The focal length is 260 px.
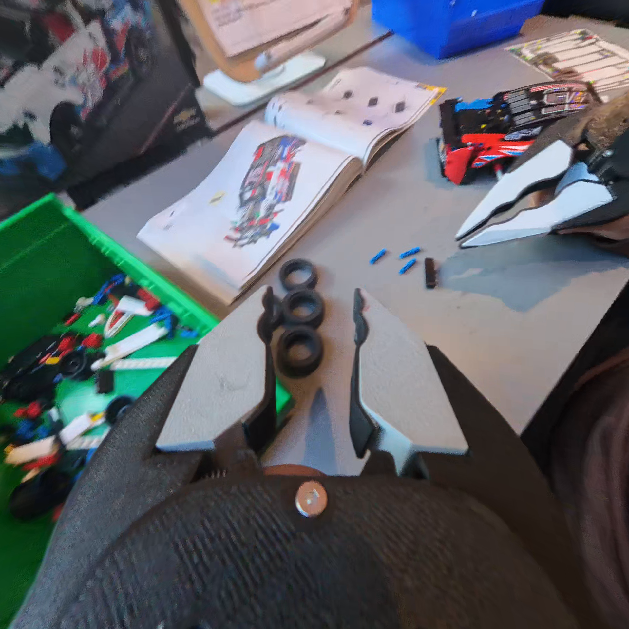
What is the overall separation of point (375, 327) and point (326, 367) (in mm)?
163

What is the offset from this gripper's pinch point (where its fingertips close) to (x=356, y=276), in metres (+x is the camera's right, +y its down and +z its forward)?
(0.049, -0.029, 0.149)

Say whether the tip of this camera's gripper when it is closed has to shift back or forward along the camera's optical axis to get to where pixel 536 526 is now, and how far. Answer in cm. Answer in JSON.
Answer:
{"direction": "back", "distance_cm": 10.3}

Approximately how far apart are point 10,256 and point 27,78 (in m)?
0.27

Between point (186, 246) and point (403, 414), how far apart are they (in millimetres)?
342

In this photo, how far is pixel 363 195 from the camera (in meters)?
0.36

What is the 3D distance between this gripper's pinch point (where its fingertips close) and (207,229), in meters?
0.26

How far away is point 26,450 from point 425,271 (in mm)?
418

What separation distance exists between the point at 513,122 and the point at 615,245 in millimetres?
175

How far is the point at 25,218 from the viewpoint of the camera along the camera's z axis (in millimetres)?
243

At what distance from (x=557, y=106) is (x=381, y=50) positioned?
427 mm

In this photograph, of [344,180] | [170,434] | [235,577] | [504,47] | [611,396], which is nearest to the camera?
[235,577]

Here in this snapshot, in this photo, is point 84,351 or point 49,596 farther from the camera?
point 84,351

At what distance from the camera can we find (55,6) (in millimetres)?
311

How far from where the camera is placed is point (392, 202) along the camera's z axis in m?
0.35

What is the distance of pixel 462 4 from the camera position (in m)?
0.60

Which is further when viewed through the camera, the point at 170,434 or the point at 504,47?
the point at 504,47

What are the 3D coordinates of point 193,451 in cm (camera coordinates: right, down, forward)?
(-2.8, 3.2, 6.2)

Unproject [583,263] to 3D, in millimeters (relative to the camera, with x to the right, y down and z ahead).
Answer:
(287, -54, 282)

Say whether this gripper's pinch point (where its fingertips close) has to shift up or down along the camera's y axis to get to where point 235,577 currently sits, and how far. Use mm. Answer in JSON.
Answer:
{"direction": "down", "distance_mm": 56}

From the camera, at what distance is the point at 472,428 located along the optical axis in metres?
0.07

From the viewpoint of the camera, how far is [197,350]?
0.09 metres

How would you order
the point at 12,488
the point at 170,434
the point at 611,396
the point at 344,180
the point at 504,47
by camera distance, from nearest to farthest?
1. the point at 170,434
2. the point at 12,488
3. the point at 611,396
4. the point at 344,180
5. the point at 504,47

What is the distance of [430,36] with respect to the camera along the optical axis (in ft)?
1.64

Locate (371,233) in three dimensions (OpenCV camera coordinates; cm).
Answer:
(7.1, -10.1, 32.8)

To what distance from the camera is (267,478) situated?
0.174 ft

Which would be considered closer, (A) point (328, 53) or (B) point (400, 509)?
(B) point (400, 509)
